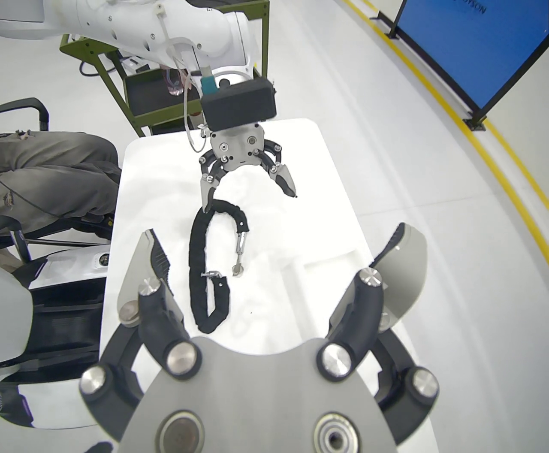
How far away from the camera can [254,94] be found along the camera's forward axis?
0.575 feet

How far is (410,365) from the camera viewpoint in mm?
71

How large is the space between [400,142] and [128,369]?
6.051ft

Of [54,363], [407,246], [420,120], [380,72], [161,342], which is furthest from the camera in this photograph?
[380,72]

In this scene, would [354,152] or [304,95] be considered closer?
[354,152]

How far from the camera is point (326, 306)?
414 millimetres

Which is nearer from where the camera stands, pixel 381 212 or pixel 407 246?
pixel 407 246

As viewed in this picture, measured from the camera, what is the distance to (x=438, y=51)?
173.7 centimetres

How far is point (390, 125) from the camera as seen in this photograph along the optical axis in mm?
1543

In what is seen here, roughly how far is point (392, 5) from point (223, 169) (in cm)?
340.8

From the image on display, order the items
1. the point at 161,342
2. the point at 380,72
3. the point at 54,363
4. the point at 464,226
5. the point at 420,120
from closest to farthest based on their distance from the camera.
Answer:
the point at 161,342
the point at 54,363
the point at 464,226
the point at 420,120
the point at 380,72

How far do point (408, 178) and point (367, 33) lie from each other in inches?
82.23

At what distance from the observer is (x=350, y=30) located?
2.206m

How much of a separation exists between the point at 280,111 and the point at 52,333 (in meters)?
1.706

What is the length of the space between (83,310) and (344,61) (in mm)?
2586

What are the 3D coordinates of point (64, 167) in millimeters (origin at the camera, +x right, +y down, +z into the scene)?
(-692, -175, 650)

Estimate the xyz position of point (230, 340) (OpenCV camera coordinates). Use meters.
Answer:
(-0.077, 0.239, 0.397)

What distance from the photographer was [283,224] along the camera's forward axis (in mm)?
506

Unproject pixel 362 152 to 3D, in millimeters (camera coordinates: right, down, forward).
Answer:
(646, -457, 1399)

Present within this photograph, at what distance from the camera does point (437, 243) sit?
1.145m

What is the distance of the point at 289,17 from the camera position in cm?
227.5

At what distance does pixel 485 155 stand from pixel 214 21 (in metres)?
2.207

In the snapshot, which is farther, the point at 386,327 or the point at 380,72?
the point at 380,72
